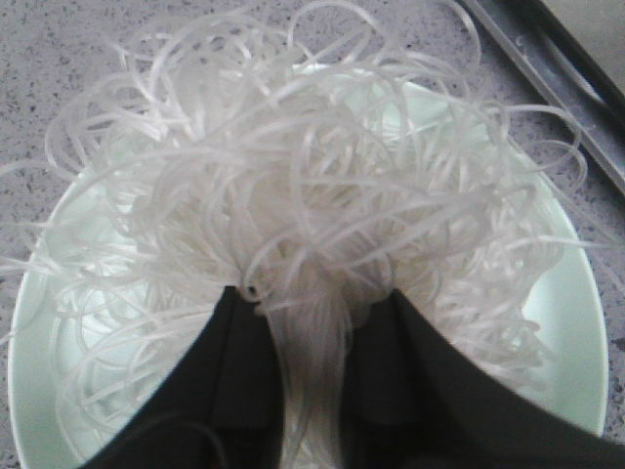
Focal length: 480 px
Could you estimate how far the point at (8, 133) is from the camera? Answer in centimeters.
19.6 cm
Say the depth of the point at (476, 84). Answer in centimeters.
19.6 cm
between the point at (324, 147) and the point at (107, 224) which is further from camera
The point at (107, 224)
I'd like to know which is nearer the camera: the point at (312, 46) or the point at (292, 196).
The point at (292, 196)
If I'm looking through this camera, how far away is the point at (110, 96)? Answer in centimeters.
19.8 cm
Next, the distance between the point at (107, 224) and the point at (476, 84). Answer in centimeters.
15.1 cm
